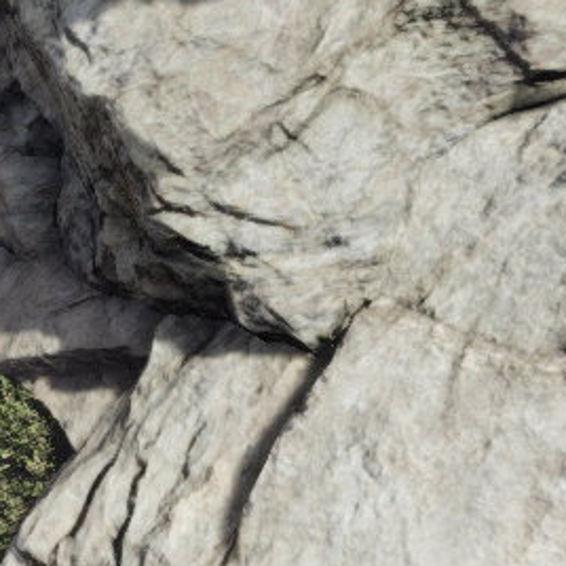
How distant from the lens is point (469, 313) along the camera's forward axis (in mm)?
4514

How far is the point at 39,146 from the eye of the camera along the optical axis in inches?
308

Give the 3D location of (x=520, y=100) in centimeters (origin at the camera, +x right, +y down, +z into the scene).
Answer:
(162, -122, 520)

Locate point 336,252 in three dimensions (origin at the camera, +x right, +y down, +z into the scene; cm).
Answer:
(35, -18, 493)

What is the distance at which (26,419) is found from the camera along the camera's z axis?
21.7 feet

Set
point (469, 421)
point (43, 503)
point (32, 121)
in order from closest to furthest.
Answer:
point (469, 421), point (43, 503), point (32, 121)

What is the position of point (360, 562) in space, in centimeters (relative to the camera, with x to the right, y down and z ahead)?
(44, 165, 384)

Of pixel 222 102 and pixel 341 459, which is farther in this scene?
pixel 222 102

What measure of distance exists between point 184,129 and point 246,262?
1.02 metres

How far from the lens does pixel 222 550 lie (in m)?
4.22

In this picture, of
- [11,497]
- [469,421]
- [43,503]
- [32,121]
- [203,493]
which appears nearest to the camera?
[469,421]

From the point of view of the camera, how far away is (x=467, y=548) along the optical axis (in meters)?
3.79

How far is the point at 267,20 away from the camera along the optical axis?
16.6 feet

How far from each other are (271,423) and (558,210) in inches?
91.0

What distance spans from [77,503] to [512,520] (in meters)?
3.34

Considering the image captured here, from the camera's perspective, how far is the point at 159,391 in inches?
217

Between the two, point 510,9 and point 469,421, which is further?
point 510,9

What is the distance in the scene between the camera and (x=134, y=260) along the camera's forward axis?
18.6 ft

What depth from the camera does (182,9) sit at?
16.7ft

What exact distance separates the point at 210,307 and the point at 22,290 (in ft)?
10.4

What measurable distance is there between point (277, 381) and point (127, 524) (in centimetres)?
156

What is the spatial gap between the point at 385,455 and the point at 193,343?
2121 millimetres

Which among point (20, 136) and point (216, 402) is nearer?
point (216, 402)
